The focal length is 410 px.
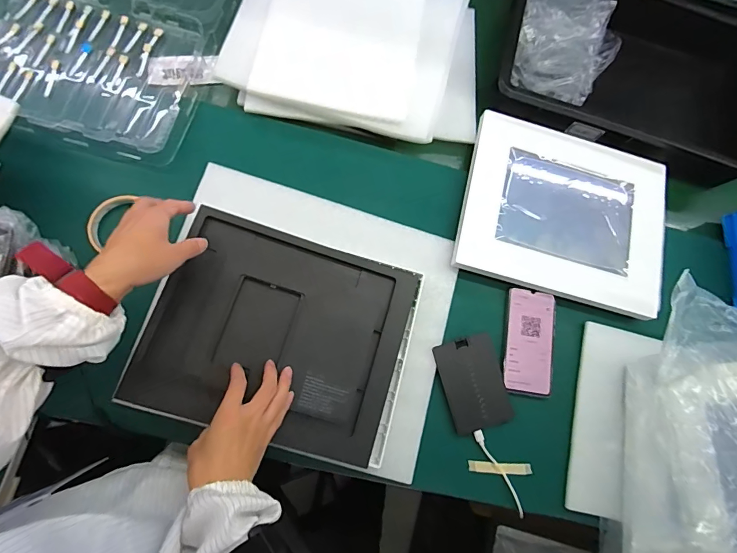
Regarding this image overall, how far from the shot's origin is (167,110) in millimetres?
579

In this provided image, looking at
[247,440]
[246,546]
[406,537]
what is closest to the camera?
[246,546]

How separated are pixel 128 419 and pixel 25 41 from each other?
550 mm

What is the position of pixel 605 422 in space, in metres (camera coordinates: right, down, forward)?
(0.322, 0.198, 0.549)

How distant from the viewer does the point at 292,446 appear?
0.480 meters

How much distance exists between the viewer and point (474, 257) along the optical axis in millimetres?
566

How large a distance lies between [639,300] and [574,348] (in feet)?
0.361

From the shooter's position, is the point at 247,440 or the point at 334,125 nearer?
the point at 247,440

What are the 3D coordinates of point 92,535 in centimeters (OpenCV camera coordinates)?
(-20.0, 18.7, 29.3)

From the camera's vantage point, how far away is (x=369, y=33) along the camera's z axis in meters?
0.640

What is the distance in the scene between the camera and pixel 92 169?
552mm

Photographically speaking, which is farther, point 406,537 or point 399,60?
point 406,537

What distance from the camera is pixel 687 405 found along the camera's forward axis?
484mm

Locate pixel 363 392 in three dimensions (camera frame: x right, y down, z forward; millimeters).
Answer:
(-6, 143, 499)

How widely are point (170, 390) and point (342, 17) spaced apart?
0.597 meters

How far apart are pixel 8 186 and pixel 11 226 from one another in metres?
0.174

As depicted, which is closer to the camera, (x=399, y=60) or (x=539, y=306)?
(x=539, y=306)

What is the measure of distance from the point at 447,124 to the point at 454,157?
2.03 inches

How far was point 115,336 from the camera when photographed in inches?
14.01

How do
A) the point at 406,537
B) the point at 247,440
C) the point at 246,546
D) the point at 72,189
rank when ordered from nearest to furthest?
the point at 246,546
the point at 247,440
the point at 72,189
the point at 406,537

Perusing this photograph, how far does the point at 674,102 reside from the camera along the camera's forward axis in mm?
729

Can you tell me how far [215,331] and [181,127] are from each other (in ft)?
0.982

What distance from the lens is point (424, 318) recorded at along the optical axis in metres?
0.553
